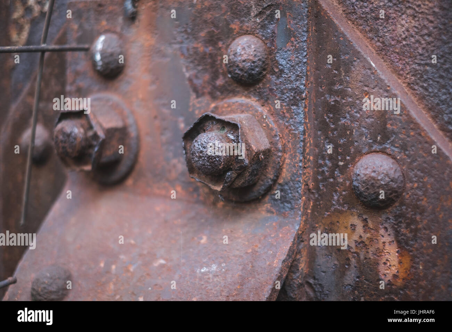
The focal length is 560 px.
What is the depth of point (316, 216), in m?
0.34
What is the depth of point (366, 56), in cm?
32.7
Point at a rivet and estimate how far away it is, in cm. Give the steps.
Position in the image: (378, 180)
Edge pixels: (367, 154), (388, 206)
Span in the image = sqrt((388 - 367)^2 + (206 - 154)^2) = 56 px
True span ≈ 3.2 cm
Depth = focal length * true span / span in the image = 560 * 3.2 / 56 = 32.0 cm
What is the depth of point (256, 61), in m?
0.34
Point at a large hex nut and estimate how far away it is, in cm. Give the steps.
Position in the image: (233, 151)
Edge pixels: (200, 116), (267, 189)
Span in the image = sqrt((267 - 200)^2 + (189 - 116)^2) = 99 px
True span ≈ 5.8 cm
Depth = focal length * true span / span in the image = 560 * 5.8 / 99 = 32.8 cm
